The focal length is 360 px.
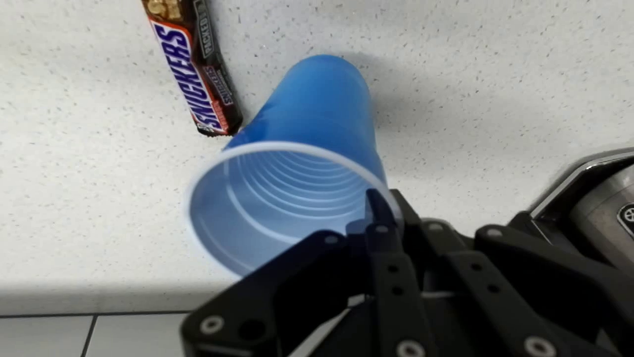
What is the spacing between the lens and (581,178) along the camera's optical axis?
376mm

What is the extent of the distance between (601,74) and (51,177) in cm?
47.1

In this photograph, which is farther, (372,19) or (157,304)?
(157,304)

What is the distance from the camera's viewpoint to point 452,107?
30.8cm

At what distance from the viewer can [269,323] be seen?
0.084 m

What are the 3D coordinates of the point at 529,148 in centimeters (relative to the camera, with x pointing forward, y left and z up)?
(35.6, -20.6, 2.5)

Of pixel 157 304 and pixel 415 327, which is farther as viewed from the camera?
pixel 157 304

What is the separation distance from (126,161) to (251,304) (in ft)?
0.860

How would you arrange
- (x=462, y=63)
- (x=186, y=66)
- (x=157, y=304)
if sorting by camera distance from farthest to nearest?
(x=157, y=304) → (x=462, y=63) → (x=186, y=66)

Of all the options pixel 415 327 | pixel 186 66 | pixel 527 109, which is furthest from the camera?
pixel 527 109

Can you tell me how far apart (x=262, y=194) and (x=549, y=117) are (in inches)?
11.03

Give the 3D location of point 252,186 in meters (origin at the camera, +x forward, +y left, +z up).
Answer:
(0.203, 0.038, -0.007)

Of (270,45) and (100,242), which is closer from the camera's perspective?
(270,45)

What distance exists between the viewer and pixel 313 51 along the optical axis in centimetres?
25.6

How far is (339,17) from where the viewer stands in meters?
0.241

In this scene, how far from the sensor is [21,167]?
0.294 meters

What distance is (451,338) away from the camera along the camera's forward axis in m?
0.082

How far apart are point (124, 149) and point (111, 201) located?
0.068 metres

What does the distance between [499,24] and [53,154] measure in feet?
1.165

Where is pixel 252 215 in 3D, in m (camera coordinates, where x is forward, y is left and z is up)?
(0.197, 0.037, -0.023)

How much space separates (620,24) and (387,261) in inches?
11.99

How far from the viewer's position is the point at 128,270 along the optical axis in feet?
1.354

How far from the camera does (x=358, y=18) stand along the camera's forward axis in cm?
24.4
